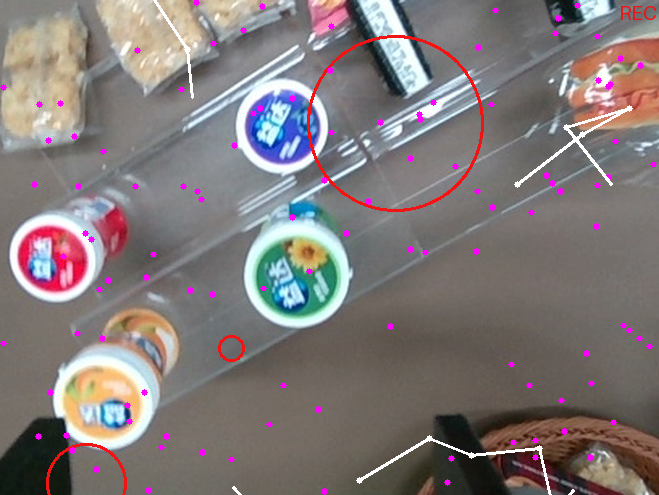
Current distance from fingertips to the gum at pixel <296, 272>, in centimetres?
16.8 cm away.

